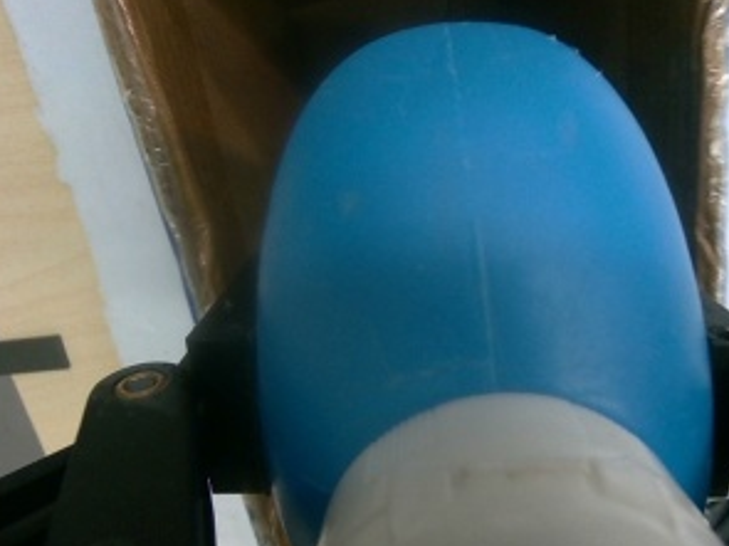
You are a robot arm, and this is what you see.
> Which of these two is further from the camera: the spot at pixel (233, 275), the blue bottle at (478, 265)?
the spot at pixel (233, 275)
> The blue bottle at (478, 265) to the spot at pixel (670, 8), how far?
approx. 6.5 centimetres
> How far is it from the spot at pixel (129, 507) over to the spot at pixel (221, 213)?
approx. 5.9 centimetres
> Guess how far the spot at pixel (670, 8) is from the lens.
approx. 9.0 centimetres
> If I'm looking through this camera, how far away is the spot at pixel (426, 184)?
approx. 7.1 centimetres
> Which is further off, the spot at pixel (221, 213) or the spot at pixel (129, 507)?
the spot at pixel (221, 213)
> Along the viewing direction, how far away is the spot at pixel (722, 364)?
approx. 7.5 centimetres
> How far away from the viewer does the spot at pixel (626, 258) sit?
approx. 6.8 centimetres
